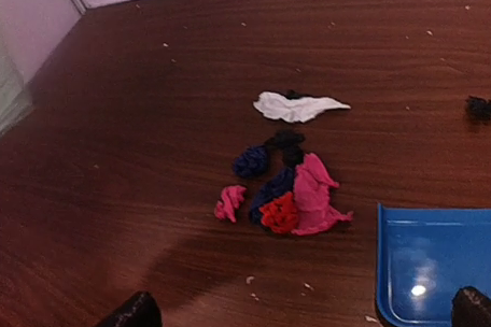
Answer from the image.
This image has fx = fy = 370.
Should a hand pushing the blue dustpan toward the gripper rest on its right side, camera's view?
Yes.

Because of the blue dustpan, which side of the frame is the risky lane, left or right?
Right.

